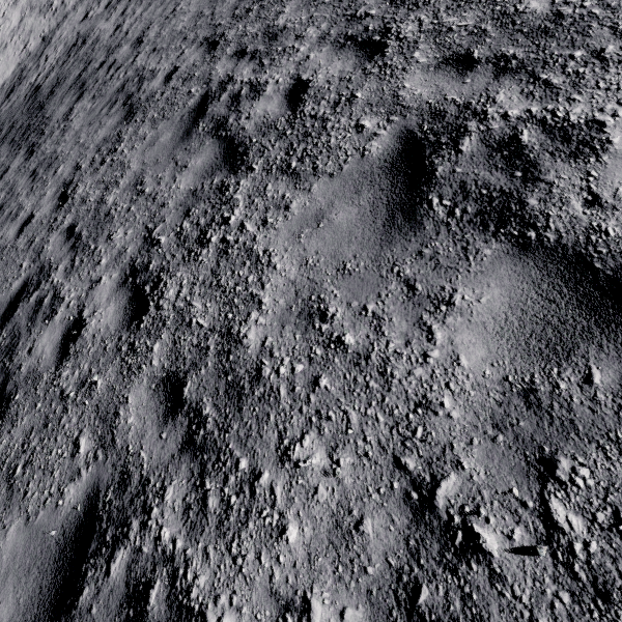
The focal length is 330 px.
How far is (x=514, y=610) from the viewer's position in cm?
146

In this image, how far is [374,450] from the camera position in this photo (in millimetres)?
1984

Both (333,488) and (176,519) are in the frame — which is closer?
(333,488)

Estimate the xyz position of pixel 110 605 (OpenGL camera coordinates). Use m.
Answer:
(-1.33, -1.95, -2.26)

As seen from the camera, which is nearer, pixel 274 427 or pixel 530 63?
pixel 274 427

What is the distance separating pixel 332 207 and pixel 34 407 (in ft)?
12.4

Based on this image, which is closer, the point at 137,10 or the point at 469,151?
the point at 469,151

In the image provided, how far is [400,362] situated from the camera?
2.15 m

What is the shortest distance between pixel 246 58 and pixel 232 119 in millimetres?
1669

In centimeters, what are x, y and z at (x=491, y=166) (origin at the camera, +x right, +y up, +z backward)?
(139, 111, -251)

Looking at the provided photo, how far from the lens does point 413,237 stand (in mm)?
2528

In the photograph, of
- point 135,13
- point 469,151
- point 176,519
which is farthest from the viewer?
point 135,13

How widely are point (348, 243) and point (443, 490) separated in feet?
6.13

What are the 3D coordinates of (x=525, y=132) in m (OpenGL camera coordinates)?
(1.66, 1.38, -2.52)

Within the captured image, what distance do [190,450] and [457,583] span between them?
1.88 meters

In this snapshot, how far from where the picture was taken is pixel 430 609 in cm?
158

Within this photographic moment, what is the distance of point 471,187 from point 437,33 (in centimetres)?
234

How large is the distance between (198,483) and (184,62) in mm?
7846

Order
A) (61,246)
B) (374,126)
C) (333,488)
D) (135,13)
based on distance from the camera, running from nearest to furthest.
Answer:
(333,488)
(374,126)
(61,246)
(135,13)

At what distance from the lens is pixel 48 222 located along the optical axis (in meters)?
5.93

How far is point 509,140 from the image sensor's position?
254 cm

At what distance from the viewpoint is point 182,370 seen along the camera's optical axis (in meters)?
2.93

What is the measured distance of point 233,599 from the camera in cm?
195
